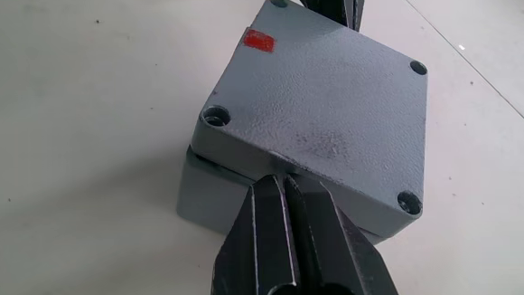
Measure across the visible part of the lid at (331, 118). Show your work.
True size ~ 6.7 cm
Edge pixels: (226, 68), (424, 163)
Size in the image = sqrt((424 - 226)**2 + (163 - 68)**2) = 220 px
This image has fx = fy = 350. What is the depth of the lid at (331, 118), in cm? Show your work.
Depth = focal length * true size / size in the image = 350 * 6.7 / 220 = 10.7 cm
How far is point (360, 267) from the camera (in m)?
0.064
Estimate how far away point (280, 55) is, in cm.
11.7
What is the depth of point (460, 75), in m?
0.256
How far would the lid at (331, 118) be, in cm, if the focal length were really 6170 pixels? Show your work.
Depth = focal length * true size / size in the image = 6170 * 6.7 / 220 = 187.9 cm
